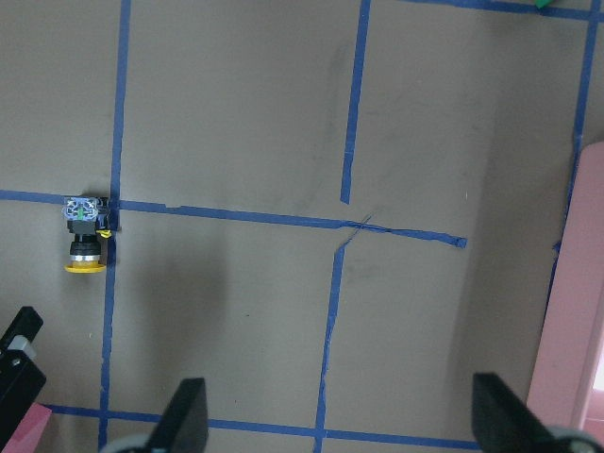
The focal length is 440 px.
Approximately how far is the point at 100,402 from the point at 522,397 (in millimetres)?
471

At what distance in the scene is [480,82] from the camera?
0.449 metres

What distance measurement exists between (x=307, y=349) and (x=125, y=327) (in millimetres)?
200

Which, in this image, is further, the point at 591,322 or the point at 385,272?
the point at 385,272

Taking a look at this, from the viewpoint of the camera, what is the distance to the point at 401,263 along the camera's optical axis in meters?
0.470

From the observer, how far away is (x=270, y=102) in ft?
1.477

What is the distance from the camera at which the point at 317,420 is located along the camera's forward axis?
49.1 centimetres

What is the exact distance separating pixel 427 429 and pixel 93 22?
1.845 ft

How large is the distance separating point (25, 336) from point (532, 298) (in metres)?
0.477

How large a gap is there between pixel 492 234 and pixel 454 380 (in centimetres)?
16.7

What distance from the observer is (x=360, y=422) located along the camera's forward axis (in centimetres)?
49.2

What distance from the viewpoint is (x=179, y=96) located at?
44.9 centimetres

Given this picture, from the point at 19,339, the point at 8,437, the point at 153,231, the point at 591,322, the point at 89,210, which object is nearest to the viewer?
the point at 8,437

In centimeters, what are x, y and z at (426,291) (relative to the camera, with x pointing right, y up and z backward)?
(13.3, -6.8, -47.4)

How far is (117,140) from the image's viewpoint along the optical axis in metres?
0.454

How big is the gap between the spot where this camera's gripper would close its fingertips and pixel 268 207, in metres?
0.316

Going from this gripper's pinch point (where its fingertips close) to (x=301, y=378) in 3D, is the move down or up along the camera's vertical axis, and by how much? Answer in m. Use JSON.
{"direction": "down", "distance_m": 0.109}

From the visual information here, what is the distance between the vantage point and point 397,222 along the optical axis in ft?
1.526

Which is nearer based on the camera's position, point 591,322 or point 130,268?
point 591,322

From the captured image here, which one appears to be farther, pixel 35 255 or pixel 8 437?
pixel 35 255

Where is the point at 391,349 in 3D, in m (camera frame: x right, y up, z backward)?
(0.097, -0.134, -0.482)

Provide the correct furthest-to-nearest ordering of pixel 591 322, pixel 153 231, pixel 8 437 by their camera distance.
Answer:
pixel 153 231, pixel 591 322, pixel 8 437

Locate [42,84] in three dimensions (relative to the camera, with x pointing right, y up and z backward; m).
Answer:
(-0.267, 0.147, -0.448)

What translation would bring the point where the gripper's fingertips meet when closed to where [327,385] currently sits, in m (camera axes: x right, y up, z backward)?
(0.015, -0.117, -0.326)

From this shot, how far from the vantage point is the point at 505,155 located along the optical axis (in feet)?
1.500

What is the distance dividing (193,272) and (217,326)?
0.211 ft

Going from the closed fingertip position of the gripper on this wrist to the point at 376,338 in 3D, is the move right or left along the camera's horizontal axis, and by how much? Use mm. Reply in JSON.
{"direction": "right", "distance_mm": 68}
